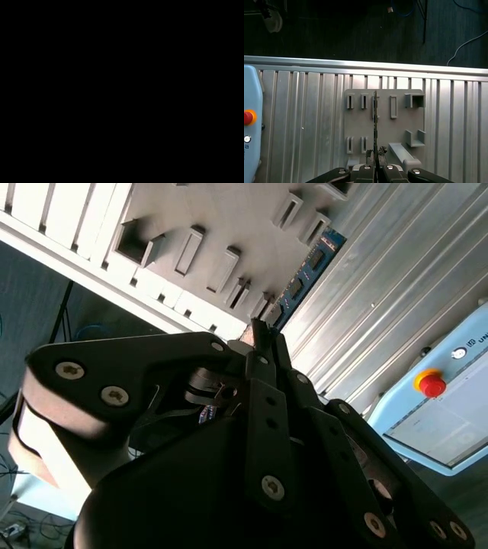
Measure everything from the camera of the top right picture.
the grey fixture plate located at (396, 125) distance from lens - 16 inches
camera proximity the surface at (388, 52) vs the ribbed metal table located at (301, 125) - The ribbed metal table located at (301, 125)
camera depth of the surface at (457, 91) - 16 inches
